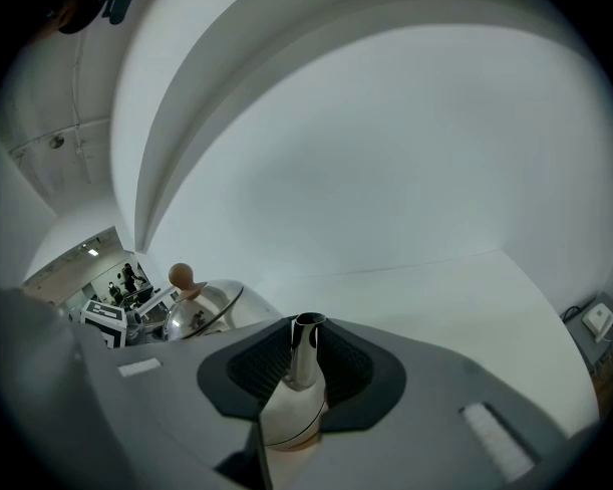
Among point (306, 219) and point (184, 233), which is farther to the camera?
point (184, 233)

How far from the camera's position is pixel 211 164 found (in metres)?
0.47

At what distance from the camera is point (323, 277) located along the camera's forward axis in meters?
0.47

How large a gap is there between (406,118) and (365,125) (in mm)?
86

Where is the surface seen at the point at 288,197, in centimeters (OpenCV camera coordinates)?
(-5.0, -13.2, 40.7)

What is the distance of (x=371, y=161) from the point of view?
0.939 ft

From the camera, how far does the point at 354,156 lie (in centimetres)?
29.6

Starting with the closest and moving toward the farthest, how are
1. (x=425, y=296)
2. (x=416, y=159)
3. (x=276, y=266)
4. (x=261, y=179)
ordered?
(x=416, y=159), (x=425, y=296), (x=261, y=179), (x=276, y=266)

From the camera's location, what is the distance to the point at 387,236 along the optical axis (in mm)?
346

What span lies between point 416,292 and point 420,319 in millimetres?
69

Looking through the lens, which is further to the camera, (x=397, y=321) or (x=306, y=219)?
(x=306, y=219)

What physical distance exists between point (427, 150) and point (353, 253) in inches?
11.95

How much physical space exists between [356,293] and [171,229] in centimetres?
122.6

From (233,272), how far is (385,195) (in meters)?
0.72

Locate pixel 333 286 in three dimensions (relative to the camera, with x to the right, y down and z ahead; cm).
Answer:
(7.9, 12.2, 43.0)

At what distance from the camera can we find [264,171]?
0.40 metres

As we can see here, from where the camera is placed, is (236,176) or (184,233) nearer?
(236,176)

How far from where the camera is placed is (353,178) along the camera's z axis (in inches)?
12.55

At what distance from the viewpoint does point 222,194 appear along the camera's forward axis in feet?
1.66

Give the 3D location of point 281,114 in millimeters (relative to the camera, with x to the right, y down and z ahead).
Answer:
(-64, -324, 308)

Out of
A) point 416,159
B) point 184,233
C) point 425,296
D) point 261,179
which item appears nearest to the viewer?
point 416,159

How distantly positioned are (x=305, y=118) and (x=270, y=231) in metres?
0.34

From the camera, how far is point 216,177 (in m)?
0.48
